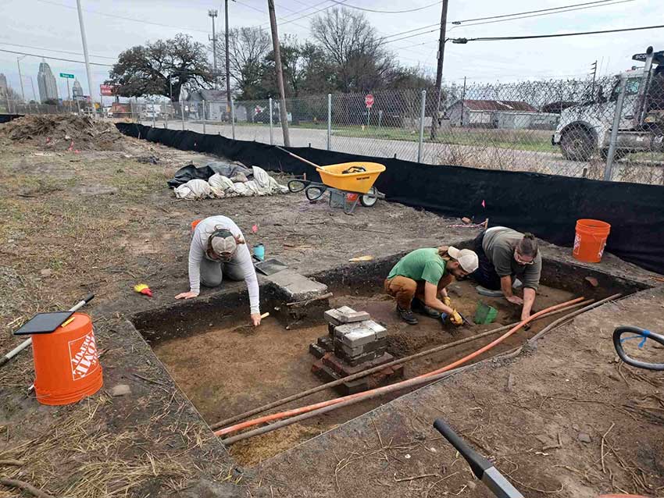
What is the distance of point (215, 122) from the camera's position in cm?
2148

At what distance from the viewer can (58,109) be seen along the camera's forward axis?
40469 mm

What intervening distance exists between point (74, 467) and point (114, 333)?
1462 mm

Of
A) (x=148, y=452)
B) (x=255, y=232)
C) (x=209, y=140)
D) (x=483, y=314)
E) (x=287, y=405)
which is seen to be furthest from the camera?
(x=209, y=140)

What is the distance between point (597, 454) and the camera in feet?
7.75

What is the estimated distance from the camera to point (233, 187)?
9719mm

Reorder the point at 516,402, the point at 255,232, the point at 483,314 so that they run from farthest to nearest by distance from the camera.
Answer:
the point at 255,232 > the point at 483,314 > the point at 516,402

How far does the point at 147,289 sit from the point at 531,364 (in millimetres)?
3557

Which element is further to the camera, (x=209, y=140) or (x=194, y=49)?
(x=194, y=49)

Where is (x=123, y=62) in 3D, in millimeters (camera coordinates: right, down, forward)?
(-23394, -21024, 48250)

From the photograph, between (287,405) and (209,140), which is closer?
(287,405)

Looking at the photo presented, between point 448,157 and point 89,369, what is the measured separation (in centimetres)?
776

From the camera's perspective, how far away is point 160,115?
31.1 m

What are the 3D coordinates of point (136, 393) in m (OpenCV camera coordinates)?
(-1.21, 0.89, 2.65)

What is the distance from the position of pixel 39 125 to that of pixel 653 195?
2401cm

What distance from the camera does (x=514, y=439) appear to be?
2445 mm

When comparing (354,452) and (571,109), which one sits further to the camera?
(571,109)

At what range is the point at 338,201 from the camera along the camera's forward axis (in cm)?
873

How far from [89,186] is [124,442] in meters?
9.70

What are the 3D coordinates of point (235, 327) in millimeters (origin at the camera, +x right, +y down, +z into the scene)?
(-995, 810, 4430)

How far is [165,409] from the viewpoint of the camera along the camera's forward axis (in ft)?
8.23

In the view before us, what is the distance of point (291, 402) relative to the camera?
131 inches

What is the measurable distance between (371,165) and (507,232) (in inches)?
166
